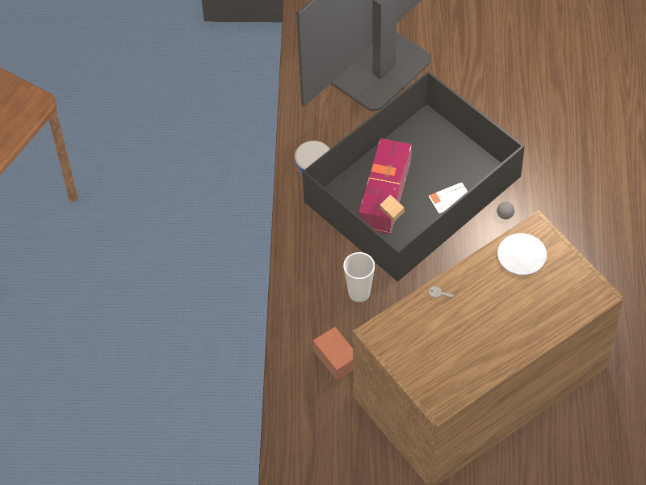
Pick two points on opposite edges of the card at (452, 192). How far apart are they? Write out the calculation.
True size ≈ 8.5 cm
Endpoints: (433, 205), (464, 186)
Size in pixels = √((464 − 433)² + (205 − 186)²) = 36 px
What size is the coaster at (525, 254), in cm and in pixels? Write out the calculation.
True size ≈ 9.8 cm
Endpoints: (497, 254), (546, 254)
Size in pixels = 546 − 497 = 49 px
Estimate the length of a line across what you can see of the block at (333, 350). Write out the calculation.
True size ≈ 10.0 cm
Endpoints: (321, 335), (350, 371)
Size in pixels = √((350 − 321)² + (371 − 335)²) = 46 px
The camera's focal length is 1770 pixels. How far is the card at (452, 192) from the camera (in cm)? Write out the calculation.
Depth = focal length × true size / size in pixels = 1770 × 8.5 / 36 = 417.9 cm
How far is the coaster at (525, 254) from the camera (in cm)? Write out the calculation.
Depth = focal length × true size / size in pixels = 1770 × 9.8 / 49 = 354.0 cm
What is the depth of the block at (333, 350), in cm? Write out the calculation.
Depth = focal length × true size / size in pixels = 1770 × 10.0 / 46 = 384.8 cm
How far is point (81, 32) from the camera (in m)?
5.52
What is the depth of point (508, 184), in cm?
402.1
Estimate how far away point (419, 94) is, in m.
4.10
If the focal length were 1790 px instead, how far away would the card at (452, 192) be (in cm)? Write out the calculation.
Depth = focal length × true size / size in pixels = 1790 × 8.5 / 36 = 422.6 cm
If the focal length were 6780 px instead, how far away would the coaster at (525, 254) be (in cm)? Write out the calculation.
Depth = focal length × true size / size in pixels = 6780 × 9.8 / 49 = 1356.0 cm
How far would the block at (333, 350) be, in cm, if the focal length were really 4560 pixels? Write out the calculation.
Depth = focal length × true size / size in pixels = 4560 × 10.0 / 46 = 991.3 cm
